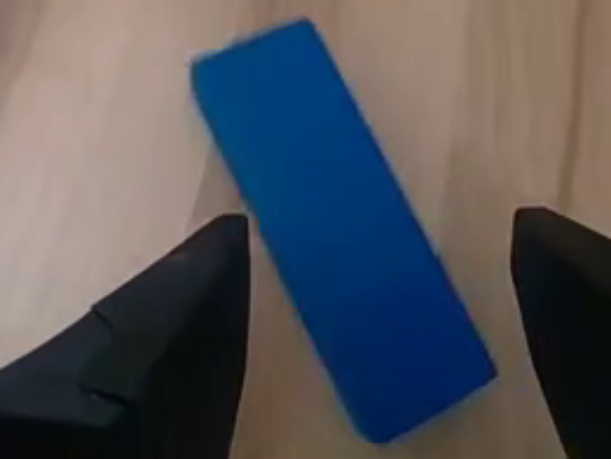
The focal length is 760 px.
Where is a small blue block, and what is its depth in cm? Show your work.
Location: (368, 282)
Edges: (246, 40), (433, 413)
Span in the image = √((433 - 246)² + (413 - 40)²) = 417 px
Physical span ≈ 7.0 cm
Distance from the camera = focal length · physical span / span in the image = 760 · 7.0 / 417 = 12.8 cm
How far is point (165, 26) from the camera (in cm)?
14.7
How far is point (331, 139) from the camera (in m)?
0.132
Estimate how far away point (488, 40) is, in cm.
15.7
